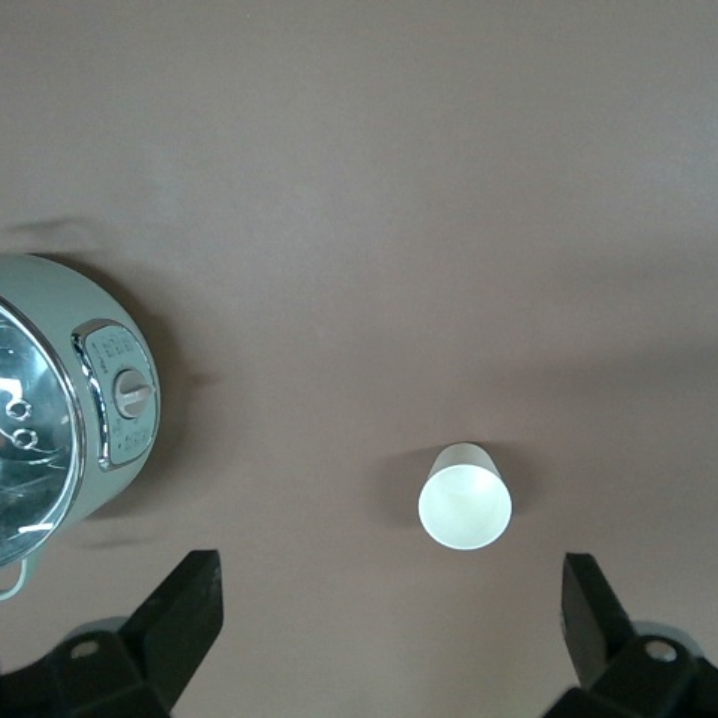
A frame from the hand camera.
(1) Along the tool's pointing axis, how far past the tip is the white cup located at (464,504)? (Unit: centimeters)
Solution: 30.8 cm
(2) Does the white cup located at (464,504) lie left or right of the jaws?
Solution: right
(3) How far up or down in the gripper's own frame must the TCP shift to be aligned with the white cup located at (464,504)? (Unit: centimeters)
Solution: down: 8.0 cm
